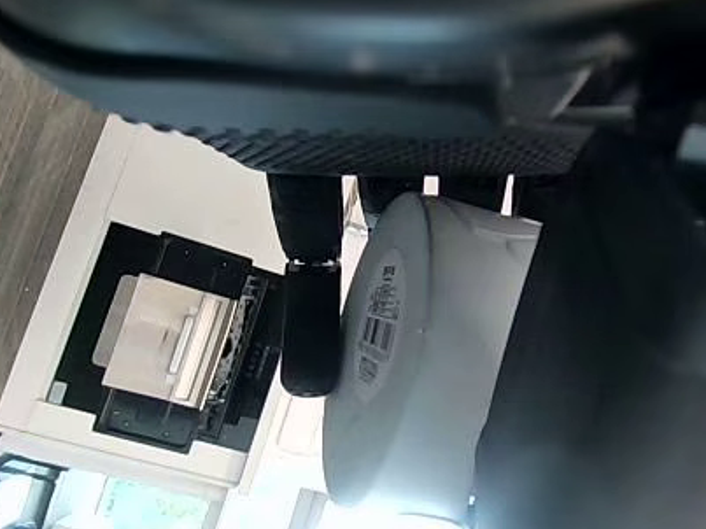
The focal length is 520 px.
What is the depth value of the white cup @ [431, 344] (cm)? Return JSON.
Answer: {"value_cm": 9.5}
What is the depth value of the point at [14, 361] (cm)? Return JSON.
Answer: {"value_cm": 162.0}
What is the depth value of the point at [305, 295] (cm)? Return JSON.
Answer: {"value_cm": 14.1}
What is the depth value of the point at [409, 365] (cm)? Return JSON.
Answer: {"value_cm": 9.6}
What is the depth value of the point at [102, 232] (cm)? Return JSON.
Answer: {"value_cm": 168.7}
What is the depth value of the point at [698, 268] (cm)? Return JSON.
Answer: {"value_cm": 3.7}
